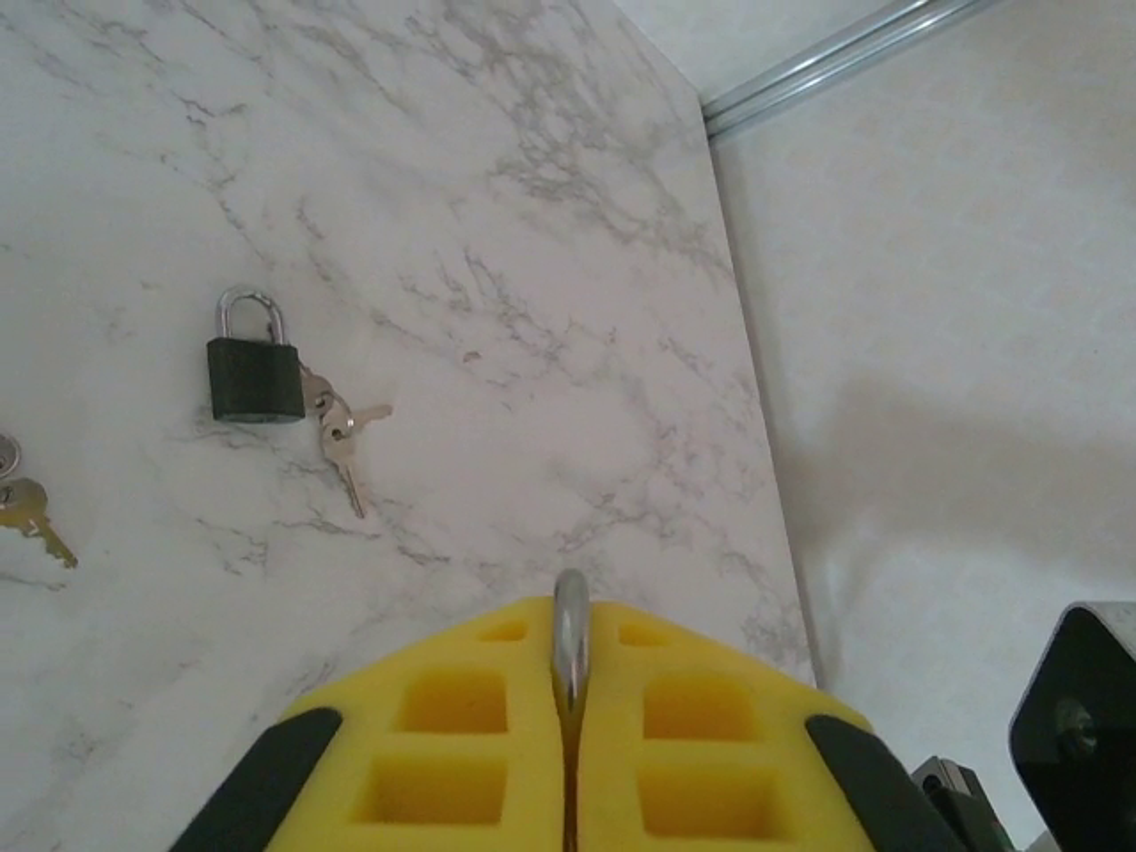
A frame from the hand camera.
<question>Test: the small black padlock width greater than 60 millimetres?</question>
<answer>no</answer>
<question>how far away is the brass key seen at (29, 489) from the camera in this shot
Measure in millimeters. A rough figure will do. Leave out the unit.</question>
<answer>191</answer>
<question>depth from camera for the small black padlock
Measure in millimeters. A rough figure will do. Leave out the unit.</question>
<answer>244</answer>
